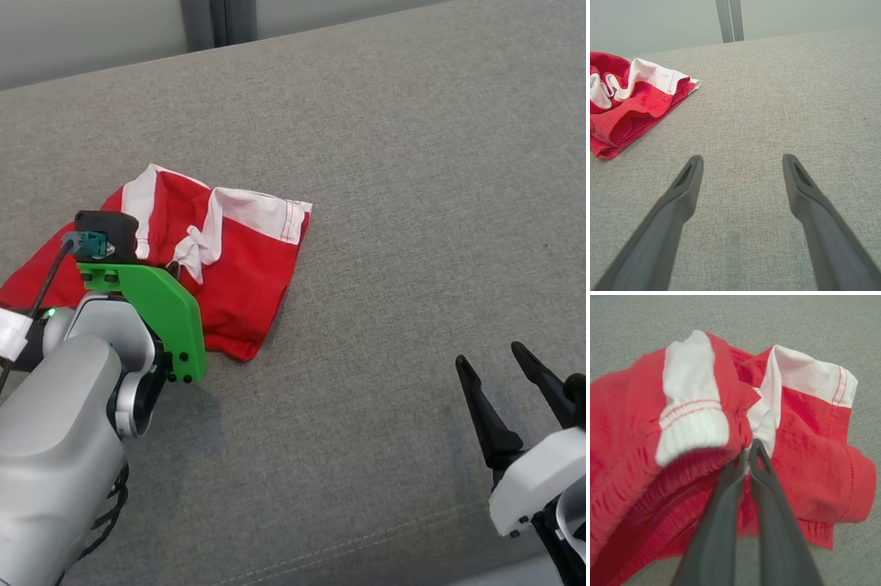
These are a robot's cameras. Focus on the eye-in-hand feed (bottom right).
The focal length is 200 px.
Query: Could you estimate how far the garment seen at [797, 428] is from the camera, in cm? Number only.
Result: 15.2
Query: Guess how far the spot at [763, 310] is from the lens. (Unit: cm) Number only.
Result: 24.4
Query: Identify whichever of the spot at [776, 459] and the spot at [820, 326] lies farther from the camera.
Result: spot at [820, 326]
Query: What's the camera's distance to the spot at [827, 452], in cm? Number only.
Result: 13.5
